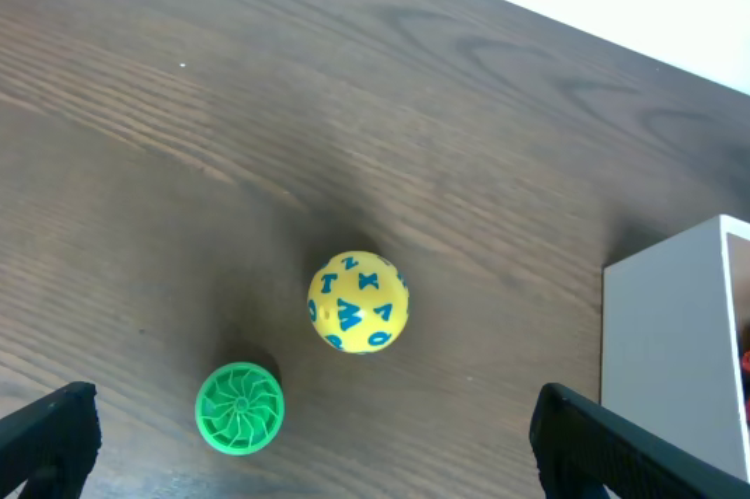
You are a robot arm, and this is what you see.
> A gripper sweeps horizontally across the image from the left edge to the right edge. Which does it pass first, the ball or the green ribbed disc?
the green ribbed disc
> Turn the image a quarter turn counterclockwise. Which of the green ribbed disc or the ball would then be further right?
the green ribbed disc
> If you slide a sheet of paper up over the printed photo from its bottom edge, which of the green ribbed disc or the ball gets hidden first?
the green ribbed disc
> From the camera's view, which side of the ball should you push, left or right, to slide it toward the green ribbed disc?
right
